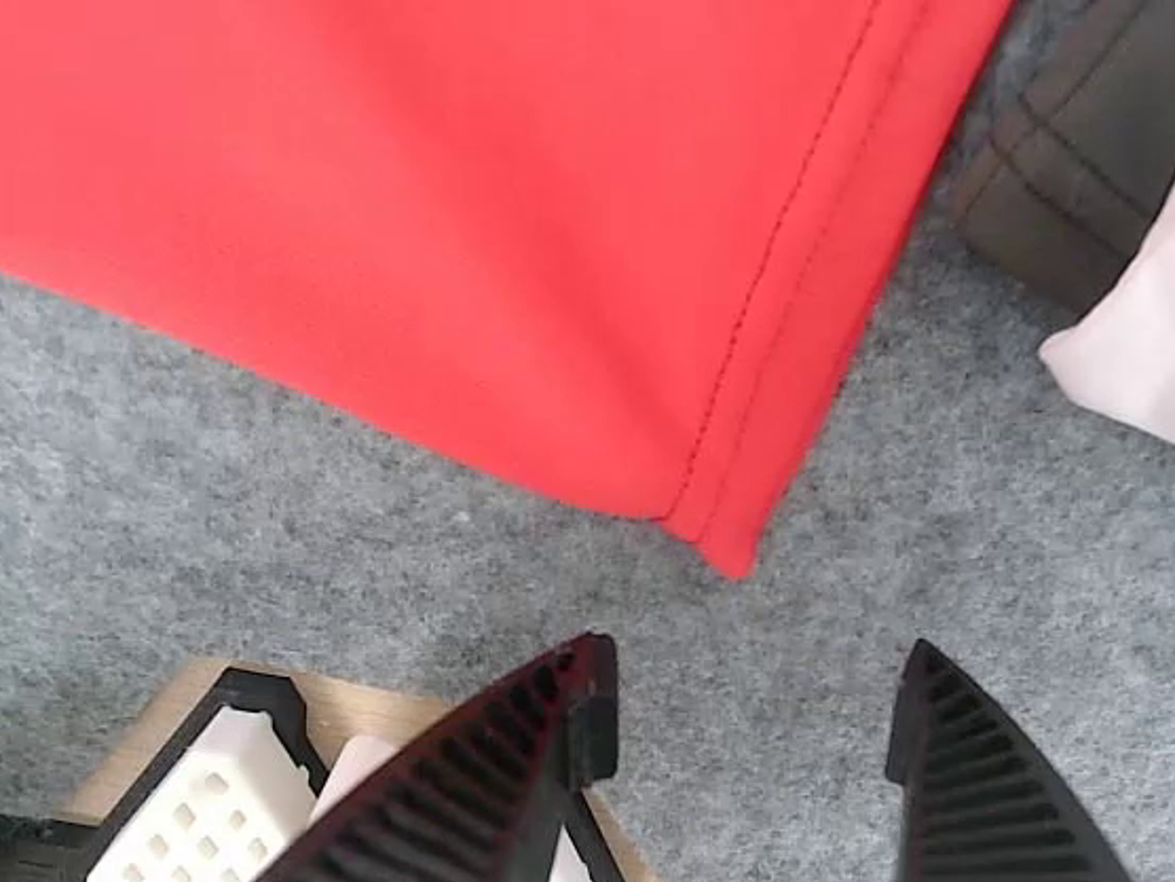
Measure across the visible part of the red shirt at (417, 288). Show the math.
Actual size ≈ 13.8 cm
Edges: (47, 288), (882, 288)
Size in pixels = 882 - 47 = 835 px
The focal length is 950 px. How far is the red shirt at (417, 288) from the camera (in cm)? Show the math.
Distance = focal length × actual size / size in pixels = 950 × 13.8 / 835 = 15.7 cm
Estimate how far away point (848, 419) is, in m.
0.169
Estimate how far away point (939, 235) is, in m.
0.156
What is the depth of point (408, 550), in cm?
18.2
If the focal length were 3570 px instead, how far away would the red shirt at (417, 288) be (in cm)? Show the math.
Distance = focal length × actual size / size in pixels = 3570 × 13.8 / 835 = 59.0 cm
